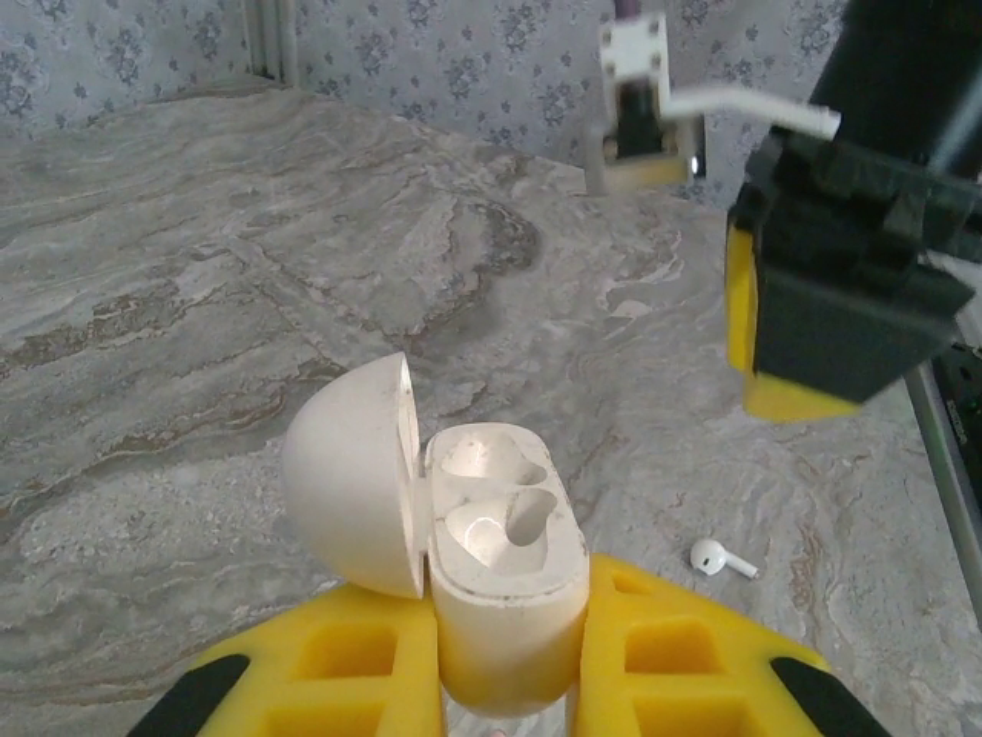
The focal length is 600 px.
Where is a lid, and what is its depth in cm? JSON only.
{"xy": [356, 495], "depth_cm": 6.6}
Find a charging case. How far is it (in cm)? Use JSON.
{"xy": [476, 507], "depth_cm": 8.0}
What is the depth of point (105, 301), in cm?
35.8
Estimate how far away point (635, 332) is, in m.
0.420
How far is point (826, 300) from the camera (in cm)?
18.2
